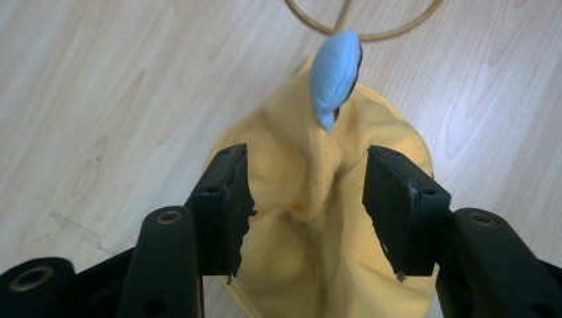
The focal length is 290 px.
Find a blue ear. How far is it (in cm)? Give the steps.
Location: (336, 60)
Edges: (314, 112), (353, 32)
Apparent size = √((353 − 314)² + (112 − 32)²) = 89 px
Actual size ≈ 3.3 cm
Distance = focal length × actual size / apparent size = 290 × 3.3 / 89 = 10.8 cm
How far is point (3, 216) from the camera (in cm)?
26.1
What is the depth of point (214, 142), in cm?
25.5
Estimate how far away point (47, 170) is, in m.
0.26
